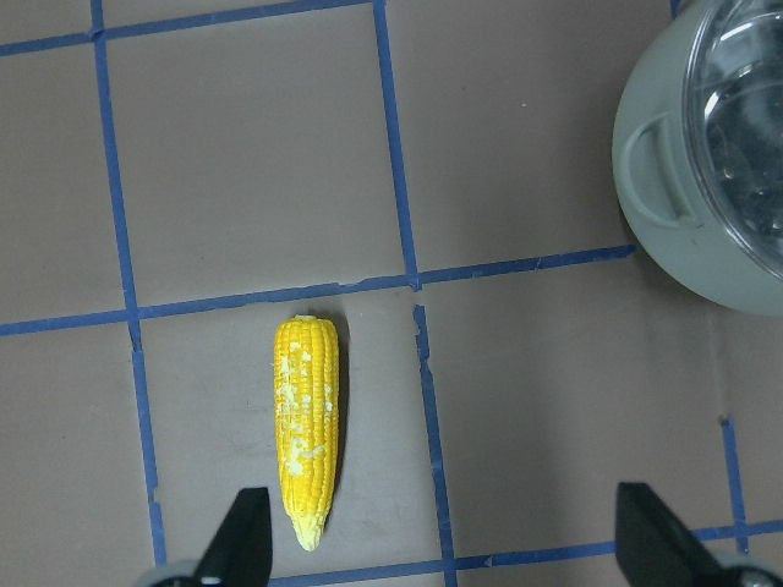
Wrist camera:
If this photo were printed across a two-page spread, which page would the lid be on, right or left?
A: left B: right
Answer: B
Would pushing the corn toward the lid send it rightward in this image?
A: yes B: no
Answer: A
